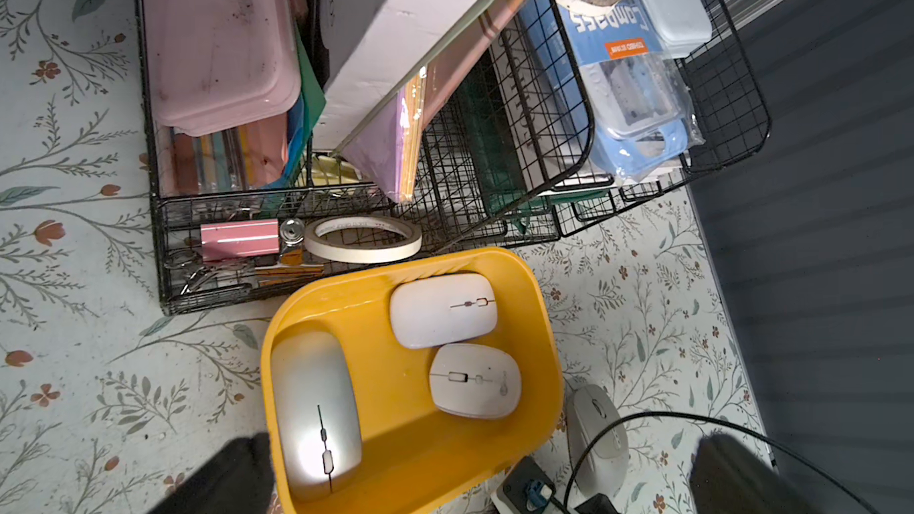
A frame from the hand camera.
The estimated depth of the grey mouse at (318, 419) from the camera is 32.2 cm.
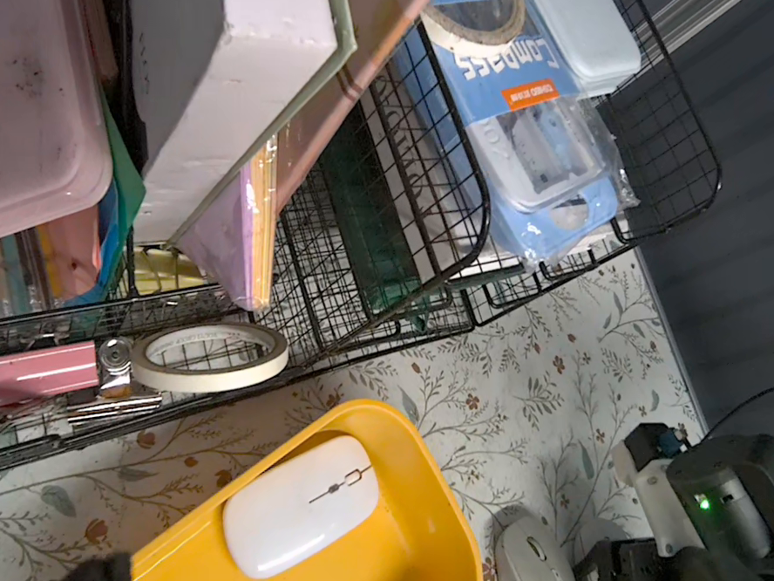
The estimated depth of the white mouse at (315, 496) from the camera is 38.0 cm.
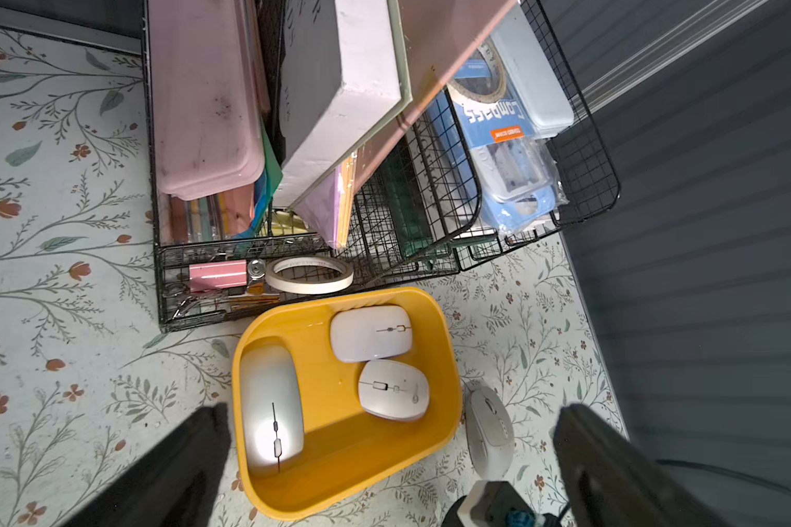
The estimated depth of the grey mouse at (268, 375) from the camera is 33.7 cm.
